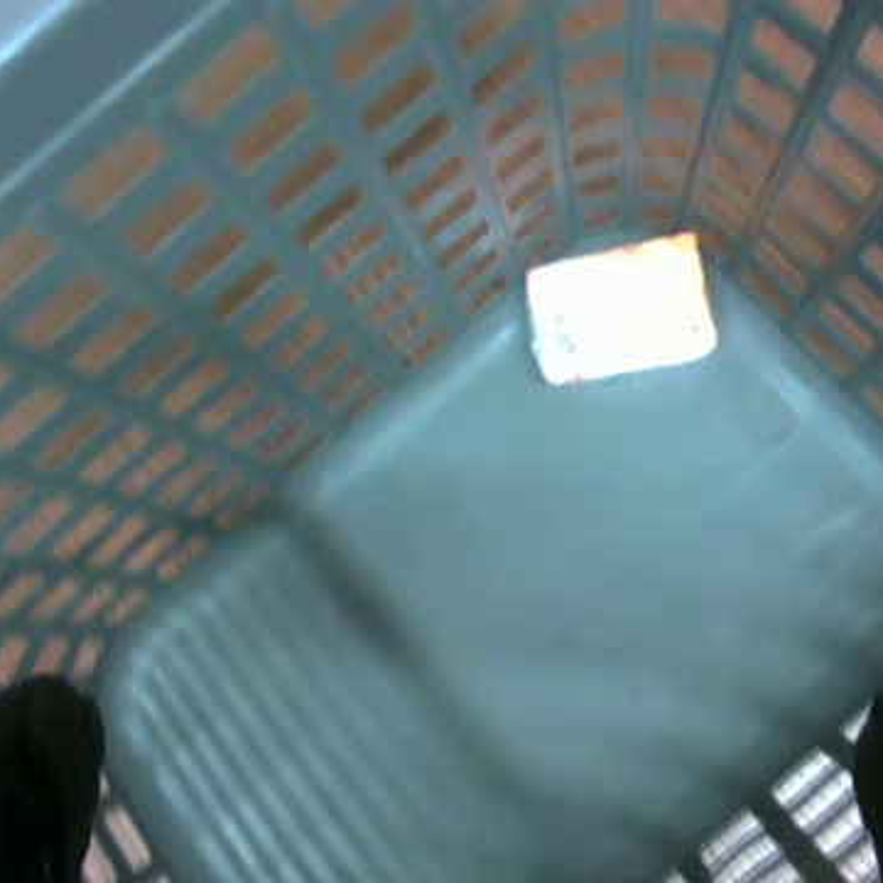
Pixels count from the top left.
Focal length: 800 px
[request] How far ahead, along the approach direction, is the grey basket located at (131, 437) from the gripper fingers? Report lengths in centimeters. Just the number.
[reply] 16.6
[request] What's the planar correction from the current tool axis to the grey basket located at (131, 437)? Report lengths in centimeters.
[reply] 11.3 left and 4.2 down
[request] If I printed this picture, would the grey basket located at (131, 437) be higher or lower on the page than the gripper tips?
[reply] higher
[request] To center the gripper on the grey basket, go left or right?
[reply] left
